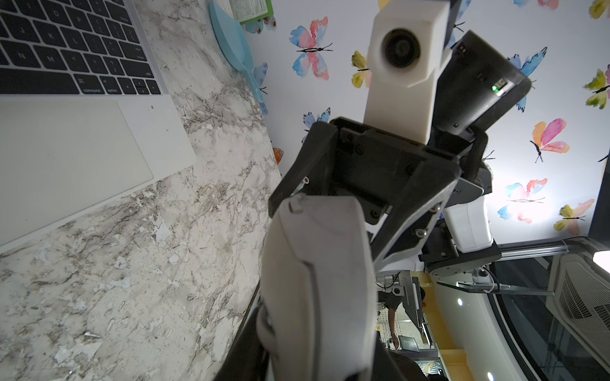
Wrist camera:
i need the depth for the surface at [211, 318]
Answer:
~33.2 centimetres
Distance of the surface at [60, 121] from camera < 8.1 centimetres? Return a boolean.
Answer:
False
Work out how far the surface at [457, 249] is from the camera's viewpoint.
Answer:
~37.3 centimetres
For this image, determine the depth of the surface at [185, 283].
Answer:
~29.6 centimetres
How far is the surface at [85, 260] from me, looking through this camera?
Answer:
~19.4 centimetres
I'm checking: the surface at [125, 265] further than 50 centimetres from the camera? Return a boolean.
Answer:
False
